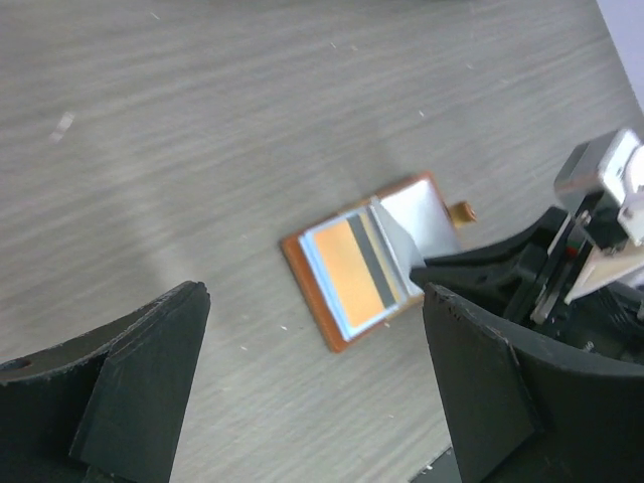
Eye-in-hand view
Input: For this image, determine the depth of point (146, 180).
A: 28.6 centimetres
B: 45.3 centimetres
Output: A: 28.6 centimetres
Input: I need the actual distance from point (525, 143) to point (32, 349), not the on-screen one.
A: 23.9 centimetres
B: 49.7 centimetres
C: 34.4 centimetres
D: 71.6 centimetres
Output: B: 49.7 centimetres
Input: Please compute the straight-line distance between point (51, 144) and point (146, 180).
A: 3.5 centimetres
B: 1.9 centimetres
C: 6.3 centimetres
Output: C: 6.3 centimetres
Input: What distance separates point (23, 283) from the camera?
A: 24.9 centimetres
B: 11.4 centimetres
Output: A: 24.9 centimetres
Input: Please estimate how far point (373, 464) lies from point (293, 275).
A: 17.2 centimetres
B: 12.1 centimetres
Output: A: 17.2 centimetres
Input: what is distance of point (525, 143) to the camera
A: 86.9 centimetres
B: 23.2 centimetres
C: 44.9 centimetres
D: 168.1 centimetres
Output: C: 44.9 centimetres
